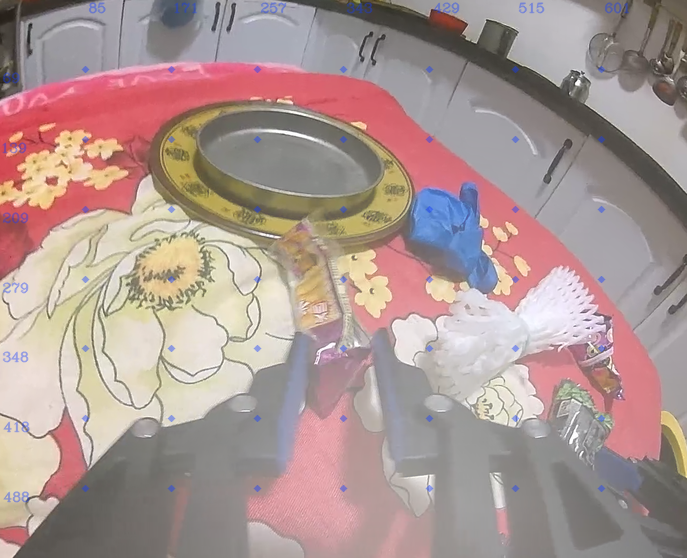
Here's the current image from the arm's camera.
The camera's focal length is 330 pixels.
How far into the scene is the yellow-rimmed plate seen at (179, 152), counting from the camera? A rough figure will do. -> 0.19m
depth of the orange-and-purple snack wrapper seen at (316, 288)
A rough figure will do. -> 0.14m
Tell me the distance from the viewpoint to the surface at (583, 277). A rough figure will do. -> 0.27m
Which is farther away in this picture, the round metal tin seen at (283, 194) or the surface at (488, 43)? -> The surface at (488, 43)
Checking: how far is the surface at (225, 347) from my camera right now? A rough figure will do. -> 0.12m
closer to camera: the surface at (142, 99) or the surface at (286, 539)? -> The surface at (286, 539)
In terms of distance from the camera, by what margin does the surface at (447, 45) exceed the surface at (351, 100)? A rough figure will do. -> 0.37m
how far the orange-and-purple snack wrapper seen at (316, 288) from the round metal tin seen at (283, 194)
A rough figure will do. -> 0.07m
